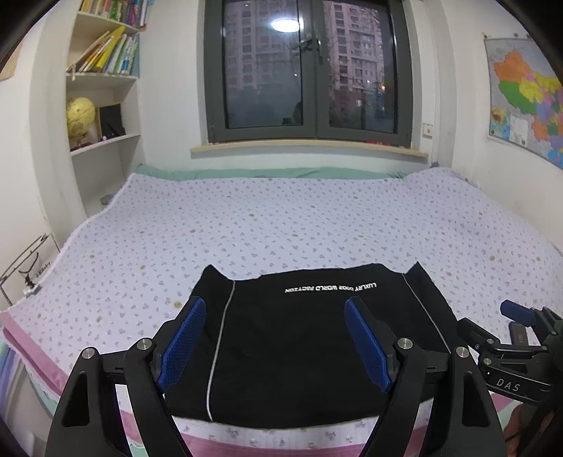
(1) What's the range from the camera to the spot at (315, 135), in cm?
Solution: Somewhere near 114.5 cm.
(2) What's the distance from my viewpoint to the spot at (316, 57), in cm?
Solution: About 90.1 cm from the camera.
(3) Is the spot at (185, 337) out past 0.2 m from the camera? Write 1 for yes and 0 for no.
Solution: 0
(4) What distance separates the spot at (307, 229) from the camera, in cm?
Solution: Its depth is about 76.4 cm.
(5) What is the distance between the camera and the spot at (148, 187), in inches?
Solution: About 39.7 in.
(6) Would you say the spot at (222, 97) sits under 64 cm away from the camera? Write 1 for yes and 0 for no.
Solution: 0
